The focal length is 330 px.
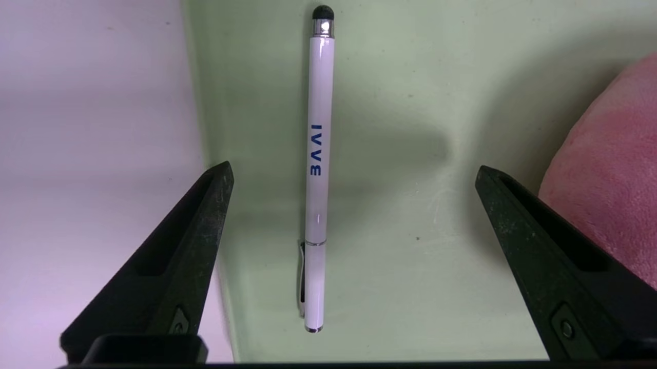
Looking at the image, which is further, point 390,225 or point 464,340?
point 464,340

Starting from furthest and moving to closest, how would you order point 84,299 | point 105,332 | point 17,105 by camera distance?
point 84,299, point 17,105, point 105,332

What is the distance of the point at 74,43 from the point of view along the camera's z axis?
12.5 centimetres

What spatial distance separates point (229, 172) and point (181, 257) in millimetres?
53

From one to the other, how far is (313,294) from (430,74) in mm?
112

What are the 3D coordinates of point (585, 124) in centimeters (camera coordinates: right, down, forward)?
(9.4, -2.3, 12.0)

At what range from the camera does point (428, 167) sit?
0.479 feet

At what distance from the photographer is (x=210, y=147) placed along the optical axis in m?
0.139

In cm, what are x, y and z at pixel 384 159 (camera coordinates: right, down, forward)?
(2.5, -1.2, 14.4)

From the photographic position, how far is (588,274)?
72 millimetres

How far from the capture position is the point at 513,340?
0.582 feet

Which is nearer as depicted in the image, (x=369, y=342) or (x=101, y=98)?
(x=101, y=98)

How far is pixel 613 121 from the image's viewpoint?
110 millimetres

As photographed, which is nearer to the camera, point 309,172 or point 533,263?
point 533,263

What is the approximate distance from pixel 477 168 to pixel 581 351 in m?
0.089

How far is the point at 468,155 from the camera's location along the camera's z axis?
0.477ft

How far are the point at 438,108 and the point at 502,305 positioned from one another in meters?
0.109

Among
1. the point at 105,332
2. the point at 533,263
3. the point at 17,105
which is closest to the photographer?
the point at 105,332

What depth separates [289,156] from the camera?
5.54 inches

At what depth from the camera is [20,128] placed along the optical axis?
0.133m

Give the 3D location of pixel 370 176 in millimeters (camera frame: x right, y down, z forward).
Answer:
(19, -4, 146)

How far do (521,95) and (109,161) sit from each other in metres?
0.176

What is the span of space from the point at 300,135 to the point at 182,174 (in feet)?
0.175
